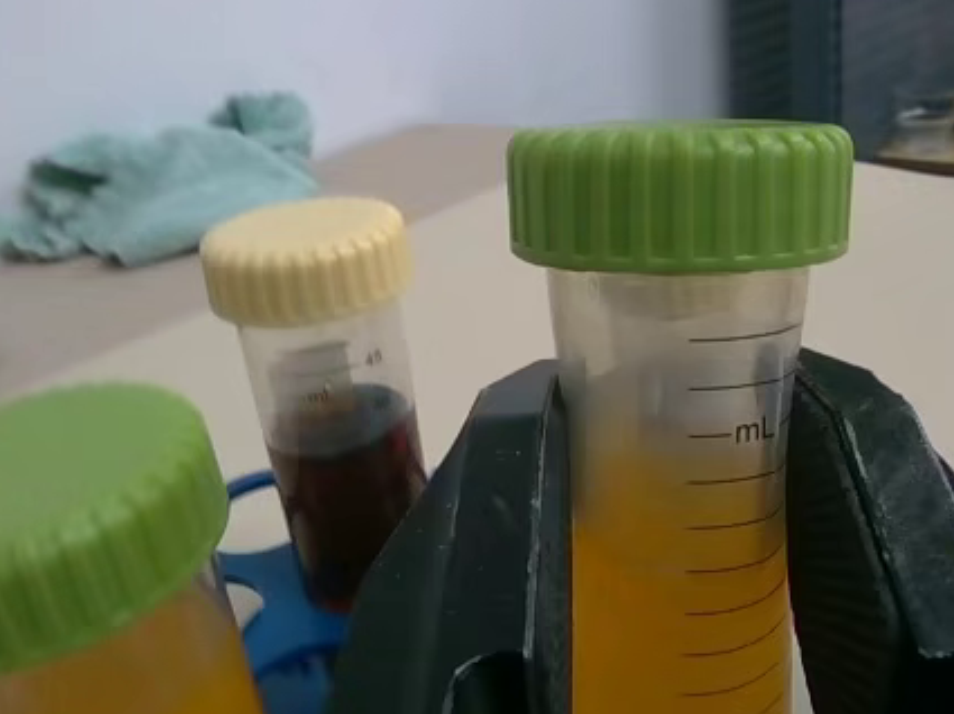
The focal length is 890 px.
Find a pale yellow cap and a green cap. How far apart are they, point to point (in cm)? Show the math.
Pale yellow cap: pixel (319, 259), depth ~ 14.0 cm
Green cap: pixel (39, 522), depth ~ 8.0 cm
Offset across the image ~ 2.9 cm
Depth offset = 14.0 - 8.0 = 6.0 cm
Total distance = sqrt(offset across the image**2 + depth offset**2) = sqrt(2.9**2 + 6.0**2) = 6.7 cm
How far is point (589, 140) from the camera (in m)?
0.074
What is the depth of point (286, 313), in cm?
14.0
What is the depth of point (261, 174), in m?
0.561
